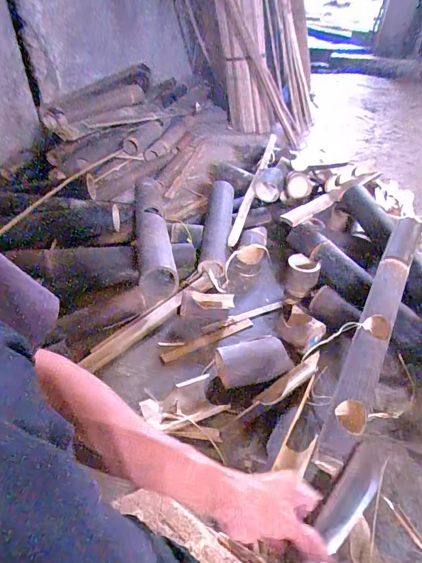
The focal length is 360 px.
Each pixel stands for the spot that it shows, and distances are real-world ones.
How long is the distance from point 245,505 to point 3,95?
4.156 feet

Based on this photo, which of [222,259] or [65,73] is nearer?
[222,259]

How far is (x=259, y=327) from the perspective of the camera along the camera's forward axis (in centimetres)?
82.8

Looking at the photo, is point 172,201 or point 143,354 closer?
point 143,354

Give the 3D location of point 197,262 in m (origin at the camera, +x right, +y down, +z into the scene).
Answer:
(-0.036, -0.052, 0.967)

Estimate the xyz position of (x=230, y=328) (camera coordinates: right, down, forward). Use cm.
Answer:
(4.5, 10.6, 82.4)

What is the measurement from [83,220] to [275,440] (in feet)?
2.447

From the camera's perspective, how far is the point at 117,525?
1.192ft

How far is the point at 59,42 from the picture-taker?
1.267 metres

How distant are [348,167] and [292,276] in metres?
0.658

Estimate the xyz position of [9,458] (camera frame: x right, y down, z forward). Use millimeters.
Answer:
(-177, 155, 318)

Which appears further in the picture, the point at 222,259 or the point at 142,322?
the point at 222,259

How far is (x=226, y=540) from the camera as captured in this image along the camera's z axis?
521mm

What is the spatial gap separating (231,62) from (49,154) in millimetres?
1108

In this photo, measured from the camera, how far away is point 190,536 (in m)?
0.491

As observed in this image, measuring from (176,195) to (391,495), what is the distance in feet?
3.317

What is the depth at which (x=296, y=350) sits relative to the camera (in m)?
0.731

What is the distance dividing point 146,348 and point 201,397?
0.569 ft

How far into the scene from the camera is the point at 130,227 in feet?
3.266

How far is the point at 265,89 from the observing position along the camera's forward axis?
1.713m

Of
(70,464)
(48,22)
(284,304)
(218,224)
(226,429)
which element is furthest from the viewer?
(48,22)

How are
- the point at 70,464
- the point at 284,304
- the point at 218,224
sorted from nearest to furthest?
the point at 70,464 < the point at 284,304 < the point at 218,224

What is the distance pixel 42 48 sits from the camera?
1361mm
